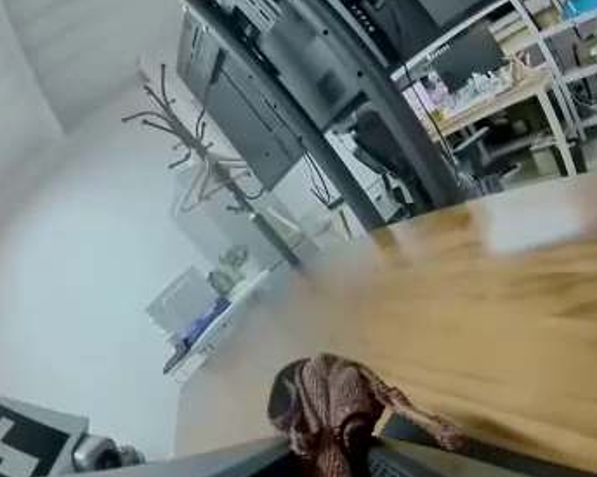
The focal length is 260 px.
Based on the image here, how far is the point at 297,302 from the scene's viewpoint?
1.758 ft

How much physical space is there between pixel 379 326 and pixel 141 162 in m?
2.501

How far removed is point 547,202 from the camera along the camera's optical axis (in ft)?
0.751

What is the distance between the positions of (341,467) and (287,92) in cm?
65.6

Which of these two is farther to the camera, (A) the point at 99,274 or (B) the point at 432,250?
(A) the point at 99,274

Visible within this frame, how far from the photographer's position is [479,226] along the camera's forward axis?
0.291 m

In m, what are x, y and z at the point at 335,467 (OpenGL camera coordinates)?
(0.012, -0.084, -0.072)

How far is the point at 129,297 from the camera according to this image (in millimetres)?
1878

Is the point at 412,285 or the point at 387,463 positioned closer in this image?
the point at 387,463

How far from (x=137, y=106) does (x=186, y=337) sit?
90.81 inches

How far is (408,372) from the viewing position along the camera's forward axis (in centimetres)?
17.5

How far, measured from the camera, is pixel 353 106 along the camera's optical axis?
601 millimetres

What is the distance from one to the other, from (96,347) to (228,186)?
1.713 m

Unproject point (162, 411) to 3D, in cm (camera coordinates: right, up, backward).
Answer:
(-114.6, -130.0, -169.2)

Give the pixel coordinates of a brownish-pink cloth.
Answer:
(321, 434)

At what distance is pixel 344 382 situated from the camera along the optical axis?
9.2 cm

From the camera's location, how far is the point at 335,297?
415mm

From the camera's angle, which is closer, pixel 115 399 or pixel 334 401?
pixel 334 401
